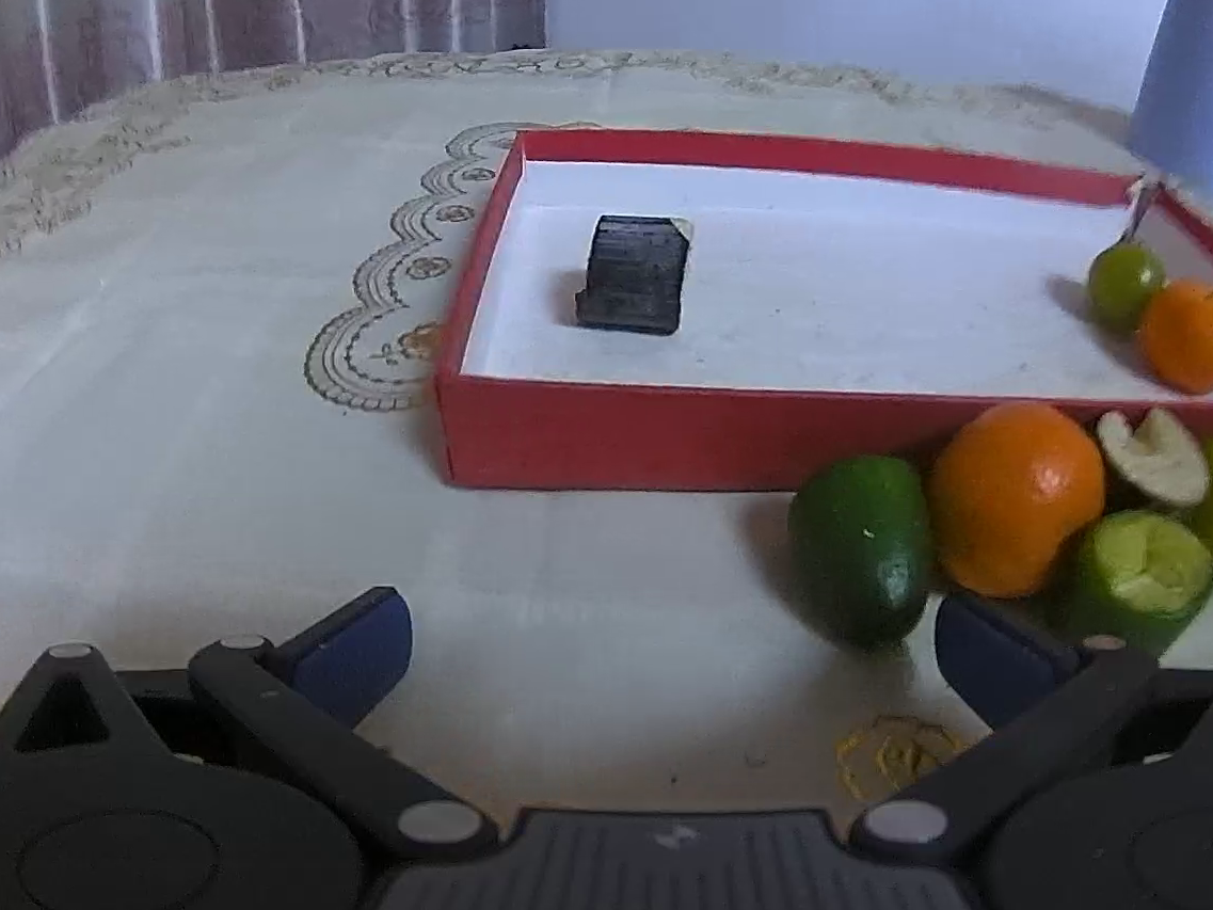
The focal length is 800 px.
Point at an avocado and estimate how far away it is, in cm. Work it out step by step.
Position in the image: (858, 549)
Endpoints: (848, 459), (879, 649)
Span in the image = √((879 - 848)² + (649 - 459)²) = 193 px
Actual span ≈ 4.1 cm
Distance from the camera = focal length × actual span / span in the image = 800 × 4.1 / 193 = 17.0 cm
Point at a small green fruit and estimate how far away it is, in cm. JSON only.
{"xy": [1124, 281], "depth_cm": 27.1}
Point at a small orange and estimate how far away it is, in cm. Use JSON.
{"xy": [1194, 336], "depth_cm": 23.9}
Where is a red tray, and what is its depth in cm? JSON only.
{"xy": [655, 451], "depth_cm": 18.7}
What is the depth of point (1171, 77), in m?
0.479
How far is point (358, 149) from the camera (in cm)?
39.9
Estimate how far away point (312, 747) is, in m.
0.070
